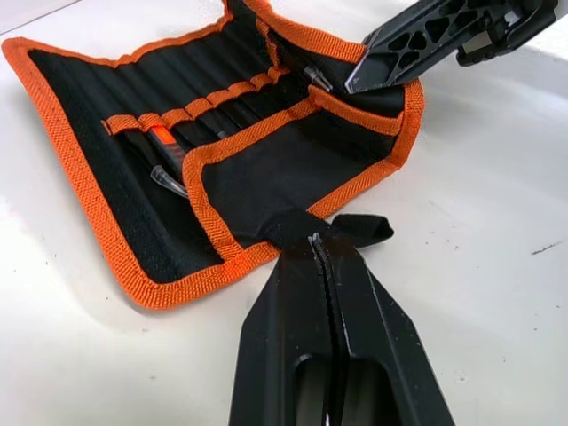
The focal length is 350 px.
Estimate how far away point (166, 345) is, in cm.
12.6
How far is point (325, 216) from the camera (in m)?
0.159
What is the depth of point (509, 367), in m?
0.130
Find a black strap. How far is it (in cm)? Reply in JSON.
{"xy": [364, 230], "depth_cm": 14.7}
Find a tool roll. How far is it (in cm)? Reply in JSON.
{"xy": [204, 144], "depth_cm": 17.2}
